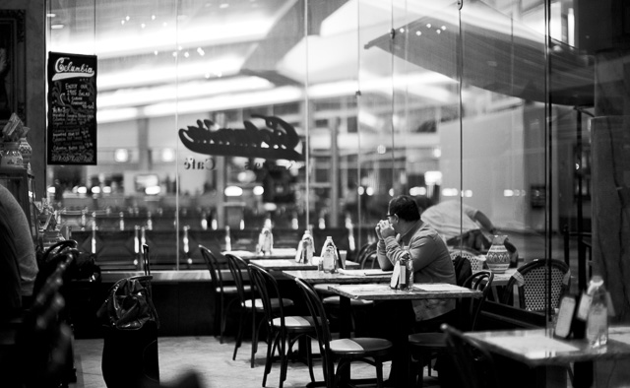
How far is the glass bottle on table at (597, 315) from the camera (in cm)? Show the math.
Endpoints: (597, 276), (596, 347)
True size ~ 29.5 cm
Size in pixels = sqrt((597 - 596)**2 + (347 - 276)**2) = 71 px
Focal length ~ 880 px
Depth = focal length * true size / size in pixels = 880 * 29.5 / 71 = 365.6 cm
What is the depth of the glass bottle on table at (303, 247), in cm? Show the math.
Endpoints: (309, 230), (302, 263)
True size ~ 32.2 cm
Size in pixels = sqrt((309 - 302)**2 + (263 - 230)**2) = 34 px
Depth = focal length * true size / size in pixels = 880 * 32.2 / 34 = 833.4 cm
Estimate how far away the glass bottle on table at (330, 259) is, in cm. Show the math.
Endpoints: (329, 245), (330, 272)
True size ~ 22.4 cm
Size in pixels = sqrt((330 - 329)**2 + (272 - 245)**2) = 27 px
Depth = focal length * true size / size in pixels = 880 * 22.4 / 27 = 730.1 cm
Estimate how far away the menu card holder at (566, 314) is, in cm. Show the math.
Endpoints: (570, 294), (560, 338)
True size ~ 19.1 cm
Size in pixels = sqrt((570 - 560)**2 + (338 - 294)**2) = 45 px
Depth = focal length * true size / size in pixels = 880 * 19.1 / 45 = 373.5 cm
